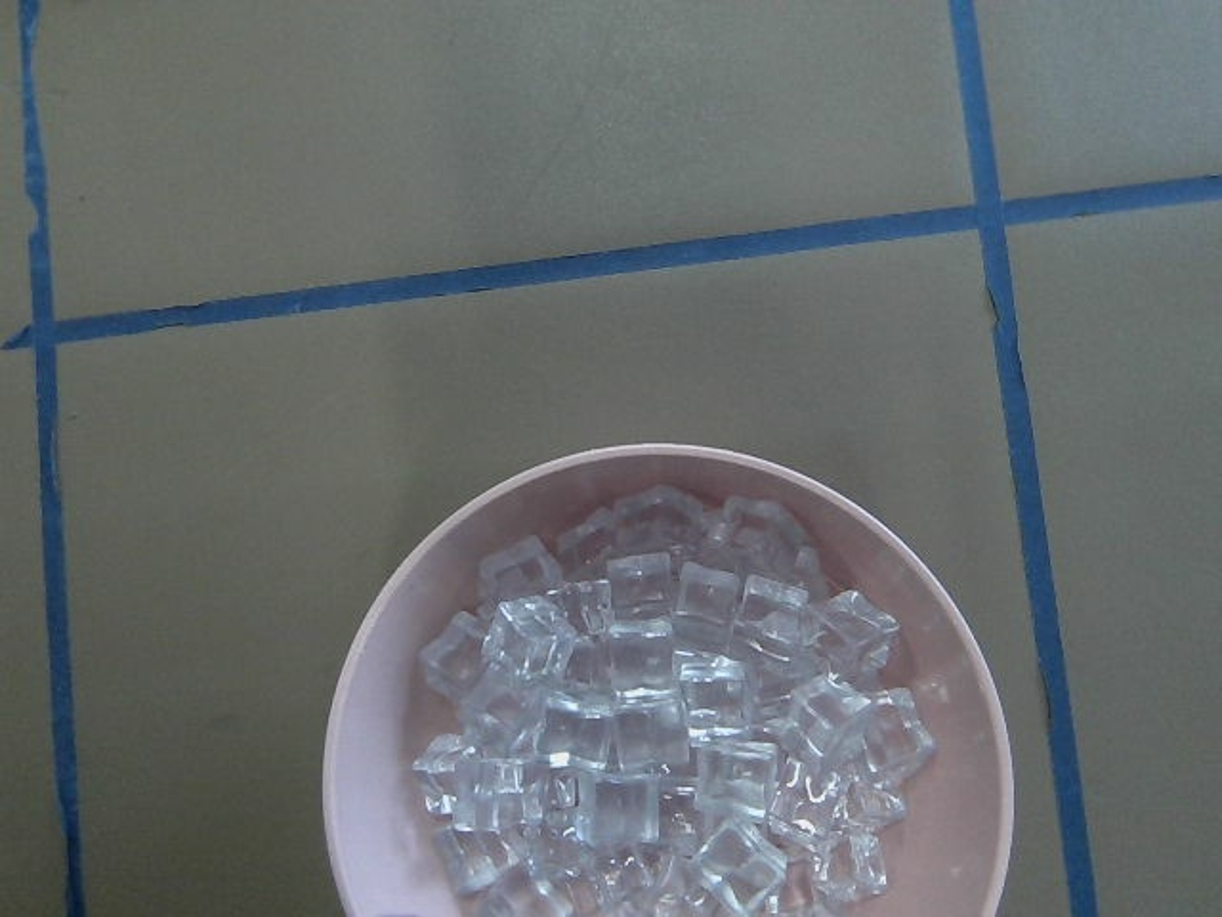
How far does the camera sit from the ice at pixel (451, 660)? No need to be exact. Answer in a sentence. The camera is separated from the ice at pixel (451, 660) by 12 inches.
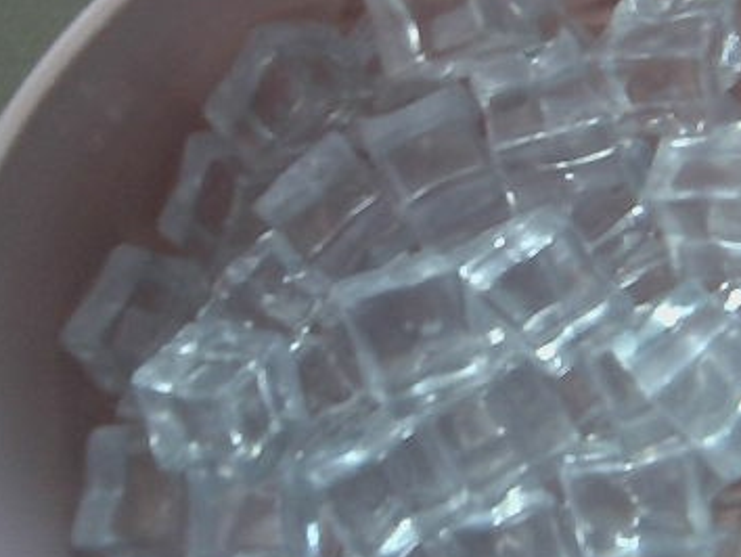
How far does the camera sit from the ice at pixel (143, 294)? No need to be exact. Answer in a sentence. The camera is separated from the ice at pixel (143, 294) by 8 inches.
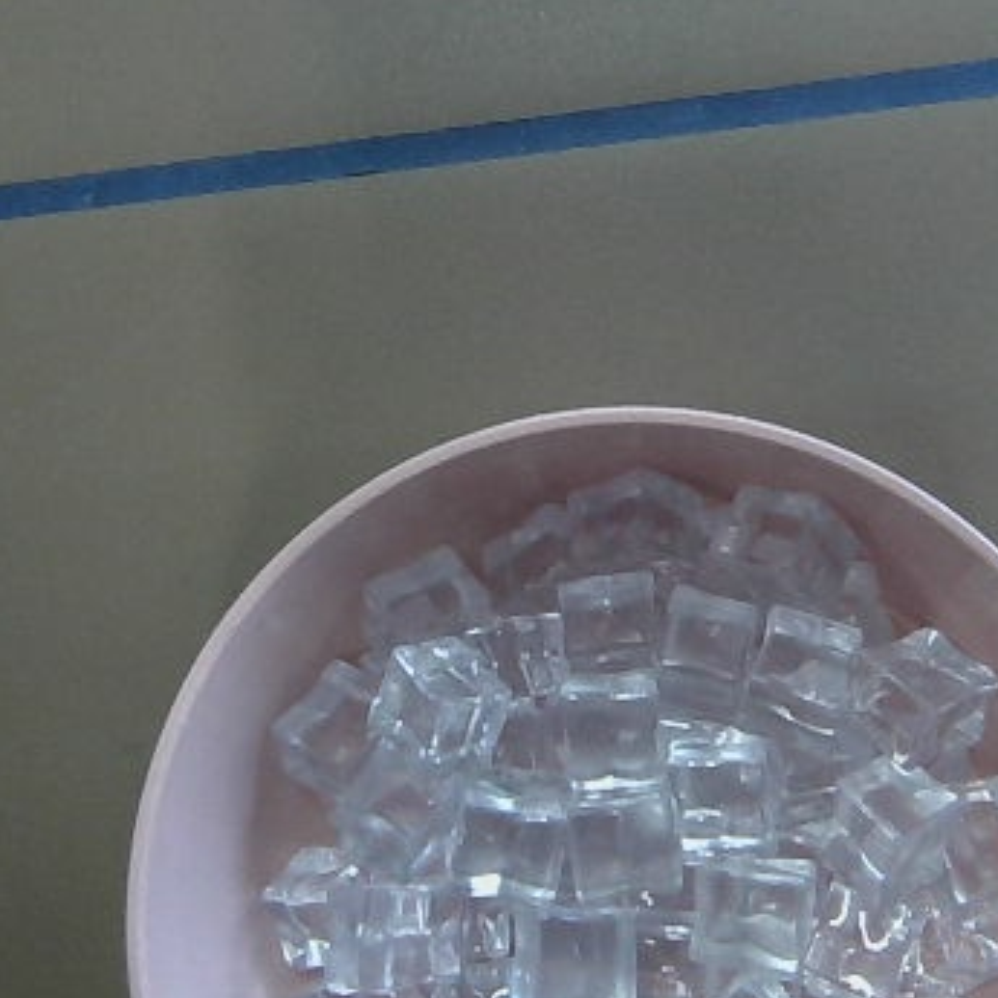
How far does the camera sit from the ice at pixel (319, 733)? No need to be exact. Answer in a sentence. The camera is separated from the ice at pixel (319, 733) by 12 inches.
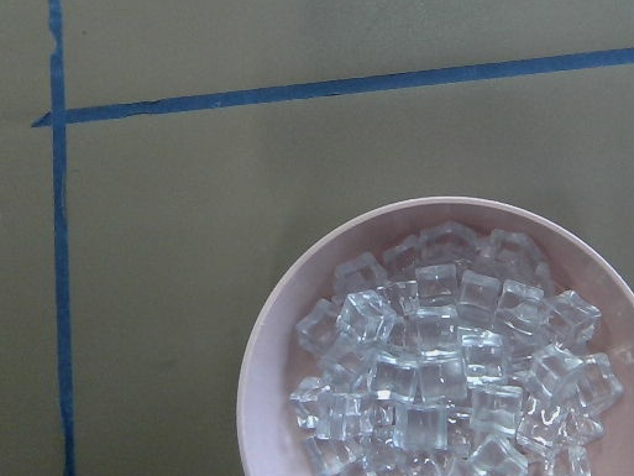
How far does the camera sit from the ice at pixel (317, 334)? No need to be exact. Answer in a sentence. The camera is separated from the ice at pixel (317, 334) by 13 inches.
